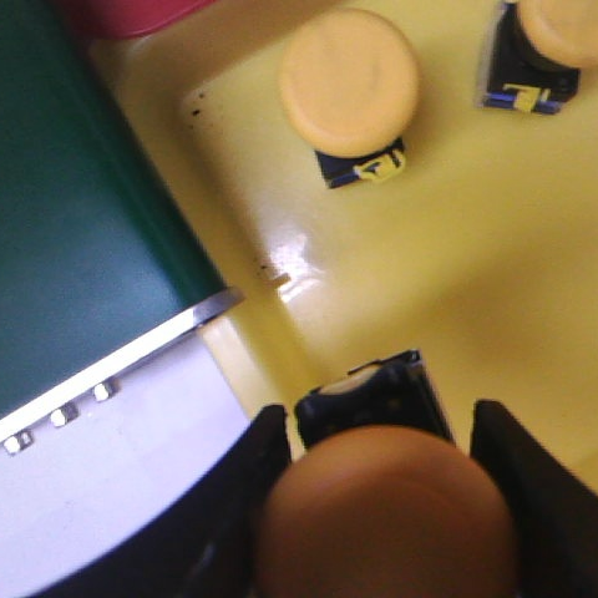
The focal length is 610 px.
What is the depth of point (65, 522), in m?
0.237
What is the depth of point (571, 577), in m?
0.064
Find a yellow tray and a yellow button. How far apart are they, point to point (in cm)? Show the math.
Yellow tray: pixel (577, 262), depth ≈ 24.4 cm
Yellow button: pixel (348, 69), depth ≈ 16.4 cm
Difference in the image plane ≈ 9.9 cm
Depth difference = 24.4 - 16.4 = 8.0 cm
Straight-line distance = √(difference in the image plane² + depth difference²) = √(9.9² + 8.0²) = 12.7 cm
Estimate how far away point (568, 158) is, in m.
0.242
